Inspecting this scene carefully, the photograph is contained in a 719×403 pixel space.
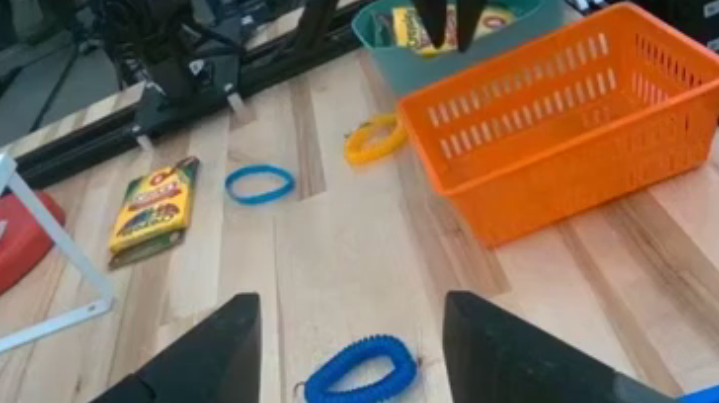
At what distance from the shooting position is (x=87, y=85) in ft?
11.01

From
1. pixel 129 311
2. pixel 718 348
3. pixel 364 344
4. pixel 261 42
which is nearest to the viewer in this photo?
pixel 718 348

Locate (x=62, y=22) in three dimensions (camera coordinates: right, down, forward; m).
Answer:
(-1.997, -1.201, 4.119)

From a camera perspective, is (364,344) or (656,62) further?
(656,62)

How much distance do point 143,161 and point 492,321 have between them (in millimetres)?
596

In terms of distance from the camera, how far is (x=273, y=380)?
0.35m

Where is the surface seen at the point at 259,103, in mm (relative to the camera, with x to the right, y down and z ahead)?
(-101, -98, 634)

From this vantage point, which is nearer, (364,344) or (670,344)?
(670,344)

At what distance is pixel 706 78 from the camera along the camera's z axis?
0.34 metres

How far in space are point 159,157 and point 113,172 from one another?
56mm

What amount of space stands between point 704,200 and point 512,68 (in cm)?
13.6

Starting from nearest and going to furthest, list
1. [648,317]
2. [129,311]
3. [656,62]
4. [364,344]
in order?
[648,317]
[364,344]
[656,62]
[129,311]

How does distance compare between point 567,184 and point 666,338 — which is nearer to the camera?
point 666,338

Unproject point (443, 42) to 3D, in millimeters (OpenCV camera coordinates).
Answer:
(61, -117, 480)

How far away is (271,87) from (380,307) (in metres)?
0.35

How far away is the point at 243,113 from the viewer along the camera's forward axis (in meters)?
0.63

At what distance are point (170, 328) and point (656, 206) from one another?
30.0cm

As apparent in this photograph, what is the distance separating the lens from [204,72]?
2.184 ft

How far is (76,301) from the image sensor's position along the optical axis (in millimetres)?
484

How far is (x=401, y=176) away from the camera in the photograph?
1.485ft

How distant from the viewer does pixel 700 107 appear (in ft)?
1.06

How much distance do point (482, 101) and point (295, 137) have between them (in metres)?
0.19

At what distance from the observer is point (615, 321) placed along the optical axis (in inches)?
12.03
